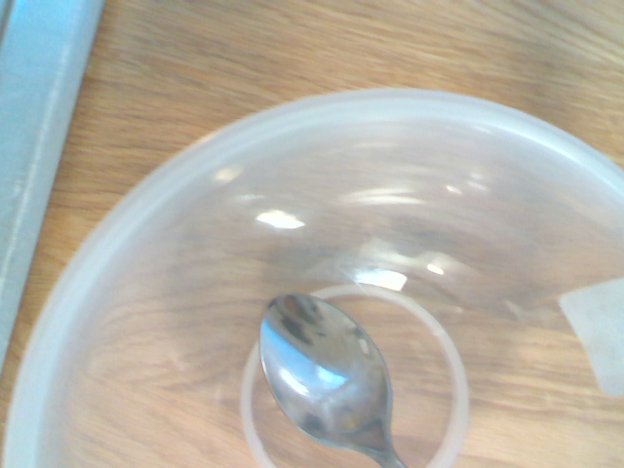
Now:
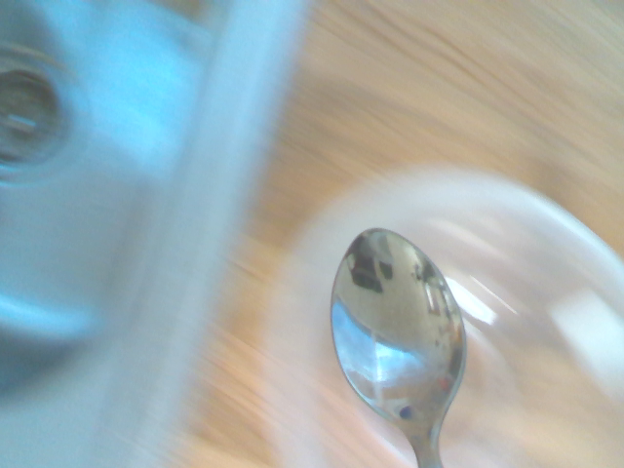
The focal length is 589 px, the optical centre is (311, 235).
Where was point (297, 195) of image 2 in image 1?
[121, 129]
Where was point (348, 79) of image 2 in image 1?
out of view
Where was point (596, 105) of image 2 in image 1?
out of view
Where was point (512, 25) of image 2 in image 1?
out of view
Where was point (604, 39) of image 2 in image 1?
out of view
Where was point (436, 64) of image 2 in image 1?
out of view
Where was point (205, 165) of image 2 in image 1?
out of view
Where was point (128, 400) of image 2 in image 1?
out of view
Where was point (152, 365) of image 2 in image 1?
out of view
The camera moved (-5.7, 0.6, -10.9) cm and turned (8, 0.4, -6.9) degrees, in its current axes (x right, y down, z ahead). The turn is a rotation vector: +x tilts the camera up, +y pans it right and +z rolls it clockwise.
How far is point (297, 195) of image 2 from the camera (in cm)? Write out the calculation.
Match in image 1: (121, 129)
Lens distortion: small
Corrected for the turn = (121, 129) rotated by (-8, -0.4, 6.9) degrees = (129, 190)
Parallax in x = 129 - 297 = -168 px
Pixels from centre = 129 - 311 = -182 px
Depth = (focal length · move right - pixels from centre · move ahead) / parallax = (589 · (-5.7) - (-182) · (-10.9)) / (-168) = (-3357.3 - 1983.8) / (-168) = -5341.1 / (-168) = 31.8 cm
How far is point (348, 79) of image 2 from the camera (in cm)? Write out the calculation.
Match in image 1: out of view, so can't triangulate
Depth ≈ 33.7 cm
